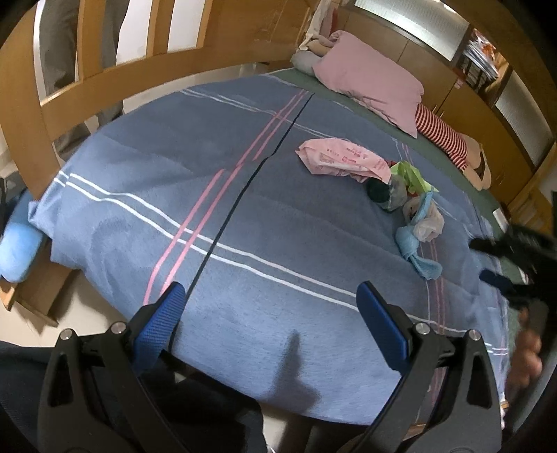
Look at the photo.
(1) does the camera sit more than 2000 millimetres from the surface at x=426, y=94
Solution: No.
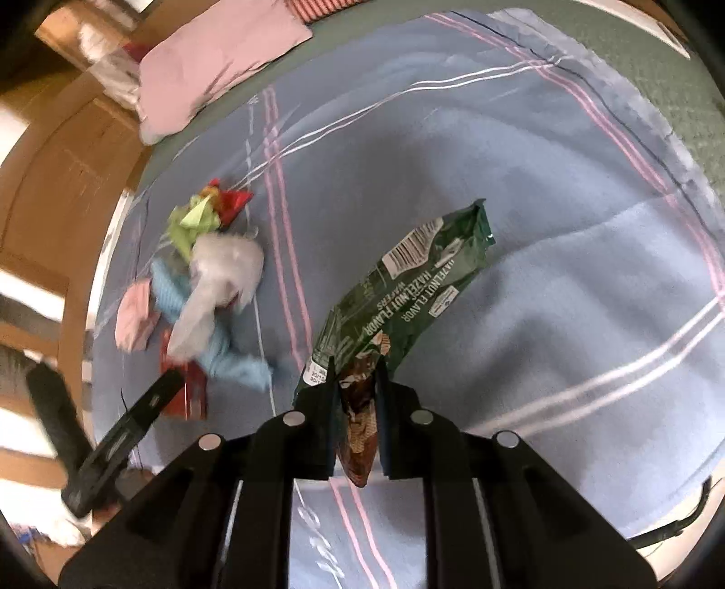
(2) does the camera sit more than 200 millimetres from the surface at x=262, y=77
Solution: Yes.
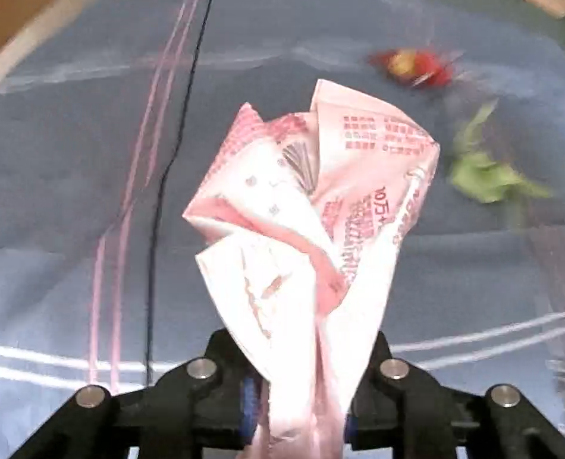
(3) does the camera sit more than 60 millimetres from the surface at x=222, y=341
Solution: Yes.
